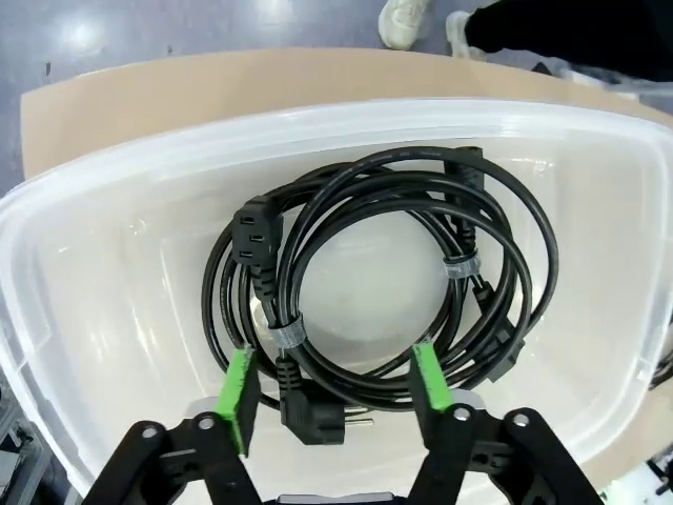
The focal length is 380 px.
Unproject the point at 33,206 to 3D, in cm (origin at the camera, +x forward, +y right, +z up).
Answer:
(9.8, -10.1, 1.7)

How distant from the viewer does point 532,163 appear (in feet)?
0.743

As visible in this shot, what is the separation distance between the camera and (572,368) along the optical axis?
0.786 ft

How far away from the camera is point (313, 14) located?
0.941 m

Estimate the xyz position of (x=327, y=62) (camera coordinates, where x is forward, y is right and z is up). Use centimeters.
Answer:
(19.9, -0.5, 11.2)

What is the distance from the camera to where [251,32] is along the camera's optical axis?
3.054 ft

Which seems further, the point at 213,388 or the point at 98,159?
the point at 213,388

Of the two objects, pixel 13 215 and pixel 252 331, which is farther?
pixel 252 331

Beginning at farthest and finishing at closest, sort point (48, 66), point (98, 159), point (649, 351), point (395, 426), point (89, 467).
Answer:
point (48, 66)
point (395, 426)
point (649, 351)
point (89, 467)
point (98, 159)

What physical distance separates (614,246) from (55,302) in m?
0.309

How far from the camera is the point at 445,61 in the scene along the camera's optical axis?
0.208 meters

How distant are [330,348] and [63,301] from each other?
16.3cm

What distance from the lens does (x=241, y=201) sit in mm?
203

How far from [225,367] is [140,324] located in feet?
0.196

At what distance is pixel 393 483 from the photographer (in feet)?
1.051

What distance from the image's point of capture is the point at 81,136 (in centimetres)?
18.4

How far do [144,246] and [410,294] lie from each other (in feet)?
0.545
